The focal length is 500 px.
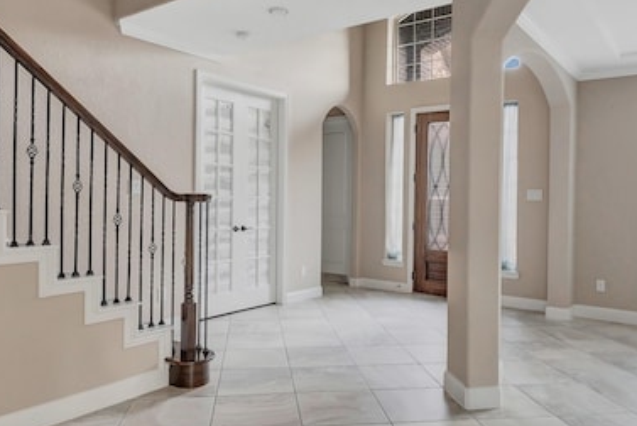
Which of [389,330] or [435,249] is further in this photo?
[435,249]

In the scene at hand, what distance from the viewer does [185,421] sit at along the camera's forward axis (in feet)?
9.69

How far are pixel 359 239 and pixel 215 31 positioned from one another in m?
3.61

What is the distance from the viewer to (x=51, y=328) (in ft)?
9.66

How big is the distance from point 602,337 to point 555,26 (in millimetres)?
2827

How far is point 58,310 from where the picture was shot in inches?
117

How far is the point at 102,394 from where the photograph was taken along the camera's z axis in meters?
3.17

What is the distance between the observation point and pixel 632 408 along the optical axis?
119 inches

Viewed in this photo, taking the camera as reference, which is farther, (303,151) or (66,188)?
(303,151)

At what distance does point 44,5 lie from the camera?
12.0 feet

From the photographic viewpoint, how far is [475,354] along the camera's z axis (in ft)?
9.85

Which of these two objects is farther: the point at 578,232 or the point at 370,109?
the point at 370,109

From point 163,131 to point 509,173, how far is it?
374 centimetres

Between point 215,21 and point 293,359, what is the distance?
2.67 meters

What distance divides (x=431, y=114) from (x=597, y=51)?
2158mm

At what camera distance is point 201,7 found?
3628 mm

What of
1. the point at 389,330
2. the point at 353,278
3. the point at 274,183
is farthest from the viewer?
the point at 353,278

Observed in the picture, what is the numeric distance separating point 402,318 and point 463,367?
7.07 feet

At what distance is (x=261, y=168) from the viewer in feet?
18.5

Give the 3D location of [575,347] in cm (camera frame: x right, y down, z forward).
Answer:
(221, 115, 424)

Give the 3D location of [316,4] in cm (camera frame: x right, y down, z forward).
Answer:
(-1, -145, 344)

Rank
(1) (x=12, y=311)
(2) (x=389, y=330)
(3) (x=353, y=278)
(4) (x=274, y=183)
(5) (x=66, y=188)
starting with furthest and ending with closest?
(3) (x=353, y=278) → (4) (x=274, y=183) → (2) (x=389, y=330) → (5) (x=66, y=188) → (1) (x=12, y=311)

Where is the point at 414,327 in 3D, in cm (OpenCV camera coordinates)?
(94, 109, 488)
